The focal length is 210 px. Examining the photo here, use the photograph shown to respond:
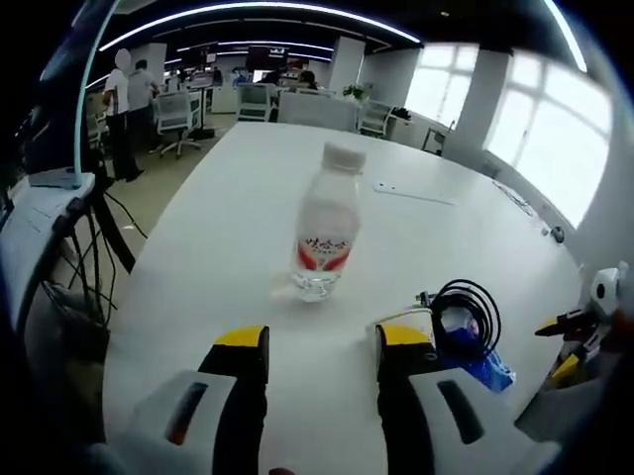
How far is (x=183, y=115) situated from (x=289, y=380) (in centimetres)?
289.6

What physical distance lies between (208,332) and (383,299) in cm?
21.5

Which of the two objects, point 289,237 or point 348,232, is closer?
point 348,232

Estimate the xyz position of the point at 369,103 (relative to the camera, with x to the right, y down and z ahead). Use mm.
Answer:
(696, -2044, 2684)

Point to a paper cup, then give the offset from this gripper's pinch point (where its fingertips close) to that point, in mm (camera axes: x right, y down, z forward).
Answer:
(411, 319), offset (83, 25, 45)

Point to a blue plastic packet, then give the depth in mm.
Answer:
[474,358], 169 mm

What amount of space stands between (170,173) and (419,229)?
7.920 feet

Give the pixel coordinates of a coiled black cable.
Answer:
(468, 309)

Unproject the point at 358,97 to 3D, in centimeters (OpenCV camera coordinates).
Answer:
(55.6, -224.1, 279.6)

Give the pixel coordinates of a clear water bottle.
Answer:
(324, 236)

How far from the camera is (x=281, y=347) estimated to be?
18.8cm

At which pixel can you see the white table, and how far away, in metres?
[228,218], 0.316 metres

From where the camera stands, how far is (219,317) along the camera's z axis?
0.639 feet

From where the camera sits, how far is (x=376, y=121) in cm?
285.2

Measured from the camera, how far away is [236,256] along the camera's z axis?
0.859 feet

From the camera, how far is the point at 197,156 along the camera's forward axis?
2.139 metres

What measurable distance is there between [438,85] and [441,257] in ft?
13.524

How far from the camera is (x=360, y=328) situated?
22.0 cm

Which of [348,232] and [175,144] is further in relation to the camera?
[175,144]

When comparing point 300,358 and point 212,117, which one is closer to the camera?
point 300,358

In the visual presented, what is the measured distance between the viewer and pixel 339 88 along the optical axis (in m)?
4.228

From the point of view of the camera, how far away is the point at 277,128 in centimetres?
79.7
